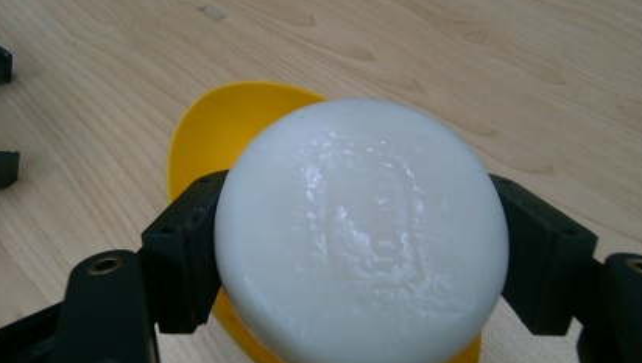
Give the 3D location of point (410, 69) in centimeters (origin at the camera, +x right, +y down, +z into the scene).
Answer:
(5.4, -6.7, 20.2)

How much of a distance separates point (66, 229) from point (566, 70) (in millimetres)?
288

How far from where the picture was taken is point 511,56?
204mm

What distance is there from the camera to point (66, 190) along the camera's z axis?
0.583 ft

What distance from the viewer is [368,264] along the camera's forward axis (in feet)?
0.217

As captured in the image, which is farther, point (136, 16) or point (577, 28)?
point (136, 16)

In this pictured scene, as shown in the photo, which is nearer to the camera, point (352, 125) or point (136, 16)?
point (352, 125)

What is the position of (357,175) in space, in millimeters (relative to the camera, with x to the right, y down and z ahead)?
(8, -1, 74)

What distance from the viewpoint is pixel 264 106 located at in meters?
0.135

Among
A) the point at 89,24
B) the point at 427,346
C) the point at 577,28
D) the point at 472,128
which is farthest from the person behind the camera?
the point at 89,24

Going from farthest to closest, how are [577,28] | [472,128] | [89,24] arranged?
[89,24] → [577,28] → [472,128]

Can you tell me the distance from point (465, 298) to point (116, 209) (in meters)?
0.170

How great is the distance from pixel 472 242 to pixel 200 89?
0.598ft

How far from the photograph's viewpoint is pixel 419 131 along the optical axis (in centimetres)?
8.0

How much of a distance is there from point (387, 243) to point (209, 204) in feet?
0.135

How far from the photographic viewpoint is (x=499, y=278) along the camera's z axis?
2.73 inches

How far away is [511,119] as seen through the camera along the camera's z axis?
18.4 cm

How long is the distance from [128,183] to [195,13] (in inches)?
5.11

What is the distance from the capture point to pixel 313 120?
81mm

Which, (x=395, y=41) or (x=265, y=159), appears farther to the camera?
(x=395, y=41)

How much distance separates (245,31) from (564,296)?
220mm

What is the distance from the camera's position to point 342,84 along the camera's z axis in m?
0.200

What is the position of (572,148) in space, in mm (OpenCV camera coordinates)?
(131, -17, 175)
